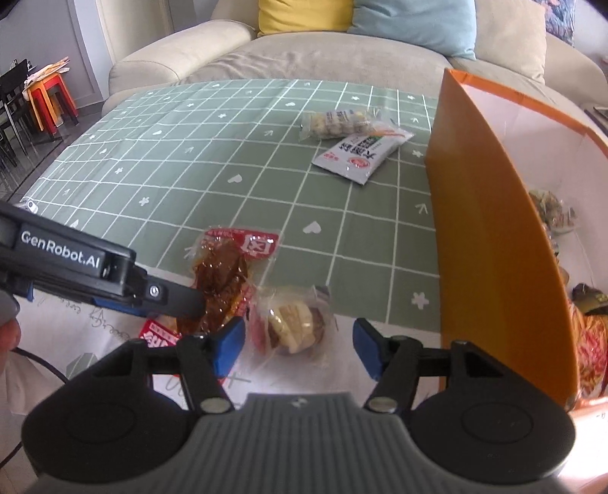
**Question:** In three-dimensional space, how far apart are the green grid tablecloth at [189, 163] and the surface at [434, 321]? [inches]
**Answer:** about 12.1 inches

**Question:** How far does the pale pastry lie from the point of view of this shot? [inches]
**Answer:** about 5.5 inches

**Question:** Give me the range from the camera to the orange box at [490, 235]. [inches]
**Answer:** about 5.0 inches

**Question:** From where the camera sits, does the surface at [477, 321] lie nearer than the white sachet at [360, 151]?
**Answer:** yes

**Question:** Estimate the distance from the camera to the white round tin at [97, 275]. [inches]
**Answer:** There isn't a white round tin in this view.

